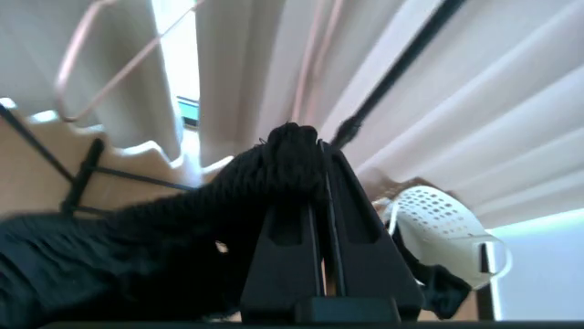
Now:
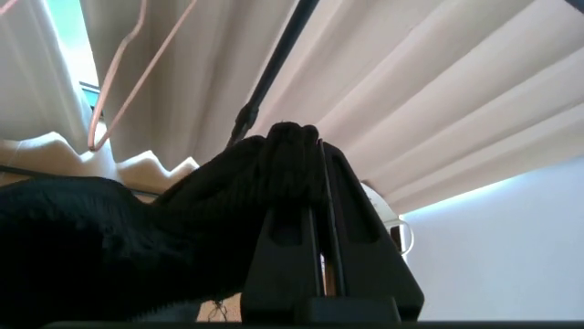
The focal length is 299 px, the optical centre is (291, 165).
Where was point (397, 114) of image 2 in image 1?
[499, 122]
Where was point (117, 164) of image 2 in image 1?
[202, 169]
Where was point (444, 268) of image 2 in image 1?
[548, 294]
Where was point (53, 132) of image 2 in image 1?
[151, 141]
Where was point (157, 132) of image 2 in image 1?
[241, 140]
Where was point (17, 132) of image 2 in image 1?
[124, 141]
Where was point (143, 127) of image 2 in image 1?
[228, 136]
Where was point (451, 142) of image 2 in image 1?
[564, 151]
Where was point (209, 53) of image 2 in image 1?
[299, 65]
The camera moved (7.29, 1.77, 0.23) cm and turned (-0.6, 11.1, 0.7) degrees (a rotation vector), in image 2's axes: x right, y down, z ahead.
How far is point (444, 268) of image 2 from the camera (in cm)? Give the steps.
Same point in image 1: (548, 294)
Lens distortion: small
Without the rotation = (548, 294) rotated by (0.6, -11.1, -0.7) degrees = (461, 272)
Parallax in x = 461 - 444 = 17 px
Pixels from centre = 461 - 291 = 170 px
Depth = (focal length * move right - pixels from centre * move ahead) / parallax = (299 * 7.29 - 170 * 0.23) / 17 = (2179.71 - 39.1) / 17 = 2140.61 / 17 = 125.9 cm
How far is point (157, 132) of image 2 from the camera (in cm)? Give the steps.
Same point in image 1: (241, 140)
Lens distortion: small
Without the rotation = (241, 140) rotated by (0.6, -11.1, -0.7) degrees = (178, 136)
Parallax in x = 178 - 157 = 21 px
Pixels from centre = 178 - 291 = -113 px
Depth = (focal length * move right - pixels from centre * move ahead) / parallax = (299 * 7.29 - (-113) * 0.23) / 21 = (2179.71 - (-25.99)) / 21 = 2205.7 / 21 = 105.0 cm
